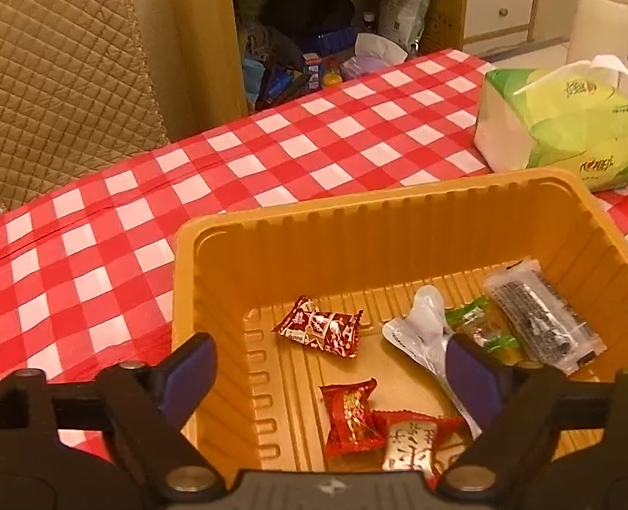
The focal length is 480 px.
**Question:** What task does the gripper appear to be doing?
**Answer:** picking up small items from a tray

**Question:** From the red candy at pixel <321, 327>, how far is the white packet at pixel <423, 325>, in cm? Roughly is fine.
**Answer:** 6cm

**Question:** How far into the scene is point <478, 328>, counting from the camera, in cm? Roughly is fine.
**Answer:** 28cm

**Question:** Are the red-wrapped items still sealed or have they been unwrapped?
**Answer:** still wrapped

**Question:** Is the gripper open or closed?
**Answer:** The gripper is open.

